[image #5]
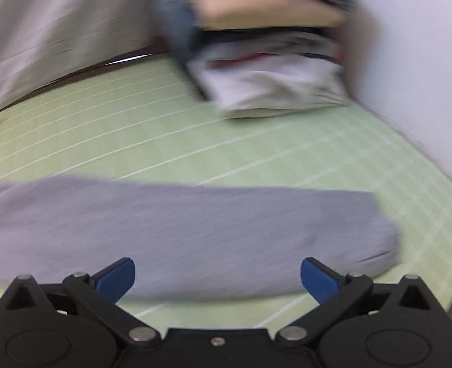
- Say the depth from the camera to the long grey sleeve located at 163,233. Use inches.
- The long grey sleeve located at 163,233 sits about 8.2 inches away.
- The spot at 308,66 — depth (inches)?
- I'd estimate 13.0 inches.
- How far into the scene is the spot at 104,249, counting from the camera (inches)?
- Looks like 7.5 inches.
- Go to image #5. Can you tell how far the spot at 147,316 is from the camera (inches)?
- Estimated at 6.3 inches.
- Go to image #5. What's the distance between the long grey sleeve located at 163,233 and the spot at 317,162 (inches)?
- About 7.5 inches, straight-line.
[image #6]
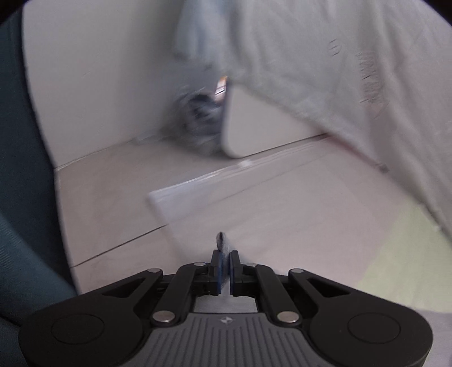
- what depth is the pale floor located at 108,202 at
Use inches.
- 8.8 inches, roughly.
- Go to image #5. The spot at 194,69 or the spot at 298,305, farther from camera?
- The spot at 194,69 is deeper.
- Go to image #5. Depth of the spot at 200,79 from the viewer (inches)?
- I'd say 13.9 inches.
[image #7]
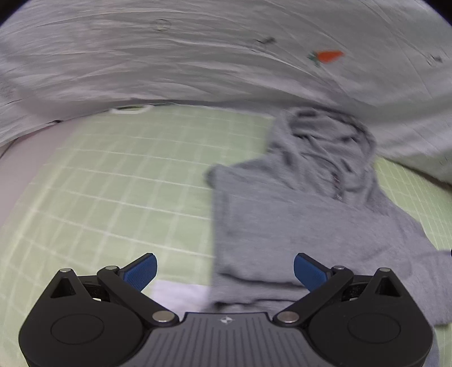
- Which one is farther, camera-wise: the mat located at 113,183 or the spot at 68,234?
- The mat located at 113,183 is further.
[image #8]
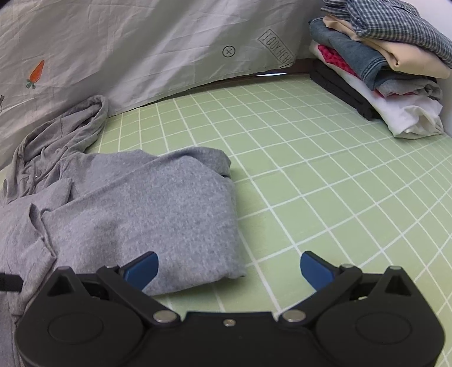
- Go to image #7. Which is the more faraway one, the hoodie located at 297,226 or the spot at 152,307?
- The hoodie located at 297,226 is the farther one.
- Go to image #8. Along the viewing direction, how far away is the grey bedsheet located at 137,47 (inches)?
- 14.6 inches or so.
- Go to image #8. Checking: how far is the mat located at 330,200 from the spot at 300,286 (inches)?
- The distance is about 3.9 inches.
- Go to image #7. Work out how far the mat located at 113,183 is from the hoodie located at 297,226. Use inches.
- The distance is about 9.8 inches.
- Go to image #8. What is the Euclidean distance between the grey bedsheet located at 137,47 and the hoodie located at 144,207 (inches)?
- Roughly 14.6 inches in a straight line.
